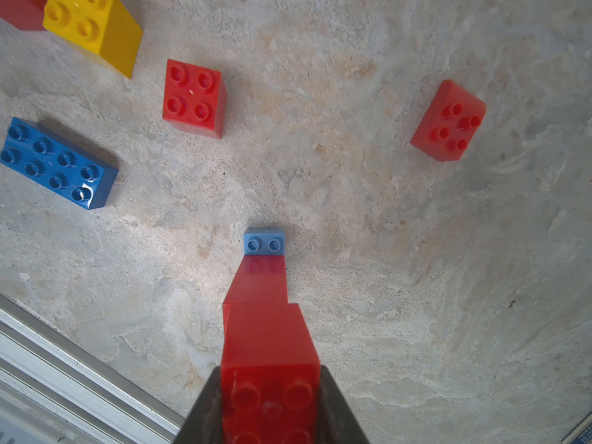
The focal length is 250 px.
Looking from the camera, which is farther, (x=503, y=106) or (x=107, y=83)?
(x=503, y=106)

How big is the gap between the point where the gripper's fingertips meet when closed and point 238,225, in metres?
0.129

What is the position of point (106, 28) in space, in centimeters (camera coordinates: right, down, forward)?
(-10.9, -10.3, 13.6)

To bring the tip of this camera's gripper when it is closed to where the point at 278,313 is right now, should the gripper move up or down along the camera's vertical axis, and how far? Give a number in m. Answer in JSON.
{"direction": "up", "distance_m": 0.019}

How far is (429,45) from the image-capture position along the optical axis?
20.6cm

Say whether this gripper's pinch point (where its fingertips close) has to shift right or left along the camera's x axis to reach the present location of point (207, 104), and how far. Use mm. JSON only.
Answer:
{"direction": "left", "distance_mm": 44}

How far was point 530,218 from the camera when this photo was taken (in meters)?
0.246

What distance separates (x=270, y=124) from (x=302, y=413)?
0.572 ft

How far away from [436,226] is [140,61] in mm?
266

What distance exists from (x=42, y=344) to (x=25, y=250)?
0.264 feet

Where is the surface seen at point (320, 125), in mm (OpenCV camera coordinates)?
(18, -70, 202)

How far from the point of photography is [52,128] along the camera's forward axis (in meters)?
0.169

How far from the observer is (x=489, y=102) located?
8.74 inches

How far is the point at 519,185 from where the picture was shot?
239mm

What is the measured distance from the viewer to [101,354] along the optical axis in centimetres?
20.3

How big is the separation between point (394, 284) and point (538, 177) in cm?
14.8

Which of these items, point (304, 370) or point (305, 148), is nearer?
point (304, 370)

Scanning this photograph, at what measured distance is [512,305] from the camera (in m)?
0.260

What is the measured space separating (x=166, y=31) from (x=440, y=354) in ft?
1.150

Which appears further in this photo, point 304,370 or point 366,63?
point 366,63

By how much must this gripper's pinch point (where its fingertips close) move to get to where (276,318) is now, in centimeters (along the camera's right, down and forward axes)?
(0.2, -1.8, 0.6)

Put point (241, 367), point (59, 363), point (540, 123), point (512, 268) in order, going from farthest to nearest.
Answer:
1. point (512, 268)
2. point (540, 123)
3. point (59, 363)
4. point (241, 367)

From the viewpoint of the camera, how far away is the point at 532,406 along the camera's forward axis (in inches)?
11.29

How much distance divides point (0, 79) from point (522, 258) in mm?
445

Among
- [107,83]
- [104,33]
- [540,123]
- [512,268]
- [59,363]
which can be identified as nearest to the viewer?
[104,33]

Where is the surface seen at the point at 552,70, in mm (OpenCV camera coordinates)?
(200, -110, 226)

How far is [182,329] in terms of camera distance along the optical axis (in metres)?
0.210
